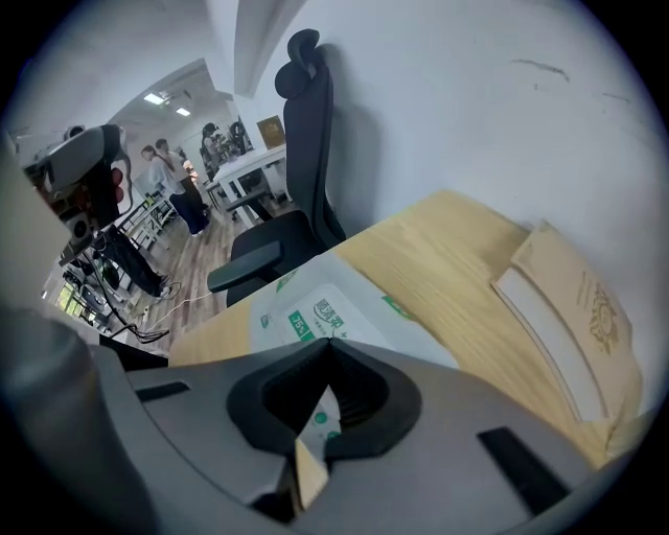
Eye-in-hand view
Farther one, the spot at column 400, row 295 or the spot at column 213, row 149? The spot at column 213, row 149
Which is the closer of the two, the spot at column 263, row 153 or the spot at column 305, row 154? The spot at column 305, row 154
Tell me the distance from the viewpoint to the spot at column 384, row 130. 332 mm
distance camera the spot at column 245, row 215 1194 mm
Q: distance between the spot at column 400, row 295 and the spot at column 305, row 154? 496 mm
